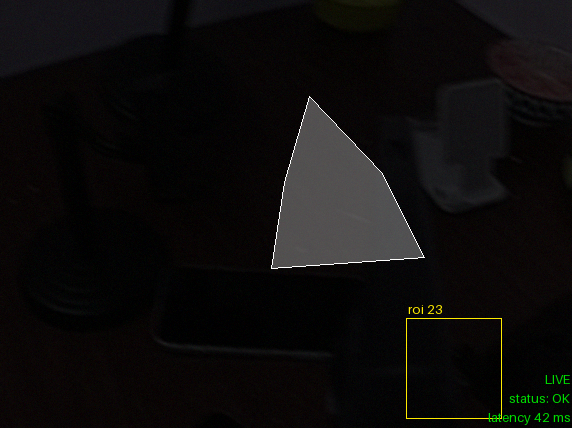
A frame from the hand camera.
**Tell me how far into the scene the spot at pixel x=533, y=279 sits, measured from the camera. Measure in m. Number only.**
0.521

